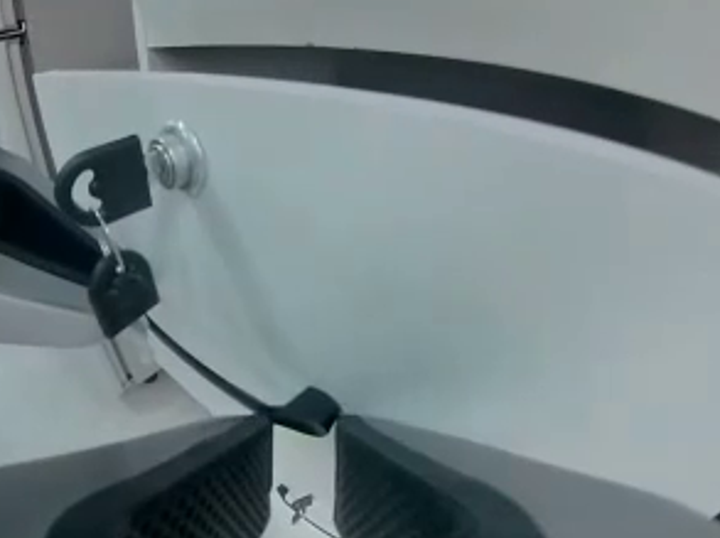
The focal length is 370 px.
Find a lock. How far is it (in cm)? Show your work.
Position in the image: (175, 158)
Edge pixels: (154, 138), (203, 187)
Apparent size = sqrt((203 - 154)^2 + (187 - 138)^2) = 69 px
True size: about 1.9 cm
Depth = focal length * true size / apparent size = 370 * 1.9 / 69 = 10.2 cm
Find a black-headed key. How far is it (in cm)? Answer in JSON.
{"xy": [106, 185], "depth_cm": 10.1}
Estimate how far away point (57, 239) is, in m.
0.152
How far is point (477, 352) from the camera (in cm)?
6.2
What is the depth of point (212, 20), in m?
0.171
